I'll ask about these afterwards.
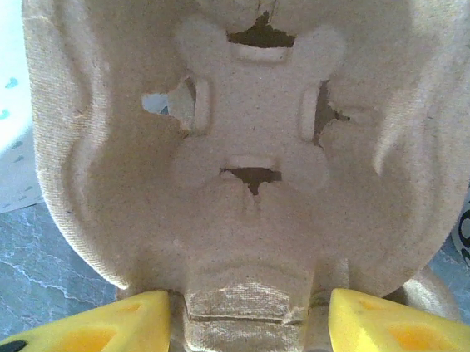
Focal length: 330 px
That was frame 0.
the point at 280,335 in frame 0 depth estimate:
3.2 inches
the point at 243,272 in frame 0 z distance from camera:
3.1 inches
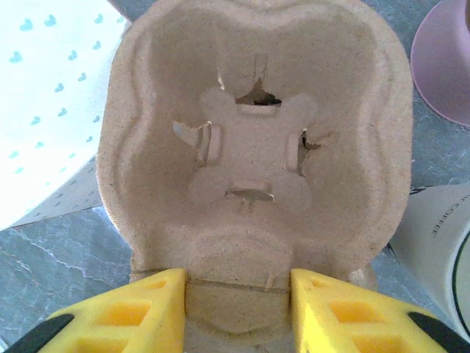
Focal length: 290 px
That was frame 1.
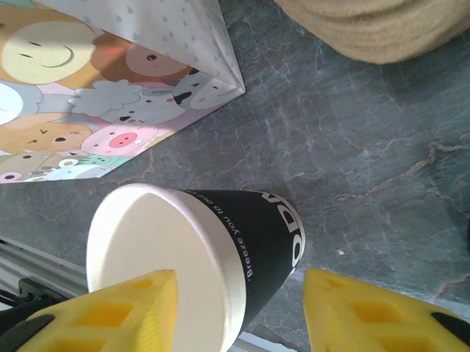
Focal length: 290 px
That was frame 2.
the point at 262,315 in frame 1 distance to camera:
3.3 inches
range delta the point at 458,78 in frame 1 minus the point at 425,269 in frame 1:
1.3 inches
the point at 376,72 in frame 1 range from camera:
3.5 inches
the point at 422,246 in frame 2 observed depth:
6.2 inches
